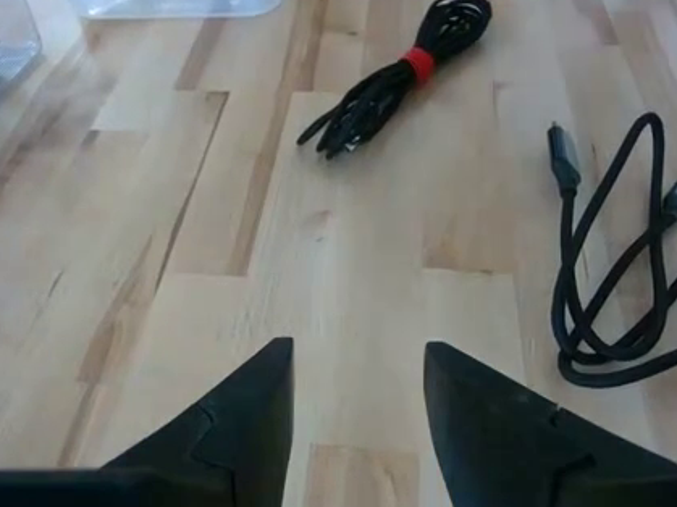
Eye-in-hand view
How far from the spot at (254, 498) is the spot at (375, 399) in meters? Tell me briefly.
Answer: Estimated: 0.159 metres.
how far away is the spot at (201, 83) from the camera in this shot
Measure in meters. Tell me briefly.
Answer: Its depth is about 0.381 metres.
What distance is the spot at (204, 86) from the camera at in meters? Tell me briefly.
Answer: About 0.378 metres from the camera.
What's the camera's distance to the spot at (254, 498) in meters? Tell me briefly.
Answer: Estimated at 0.069 metres.
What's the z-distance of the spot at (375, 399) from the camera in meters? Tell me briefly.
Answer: I'd say 0.224 metres.
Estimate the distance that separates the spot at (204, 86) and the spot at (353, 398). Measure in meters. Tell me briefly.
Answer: Looks like 0.261 metres.
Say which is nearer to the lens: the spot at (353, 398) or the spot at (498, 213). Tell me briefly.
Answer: It's the spot at (353, 398).
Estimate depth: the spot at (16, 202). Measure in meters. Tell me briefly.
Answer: About 0.305 metres from the camera.
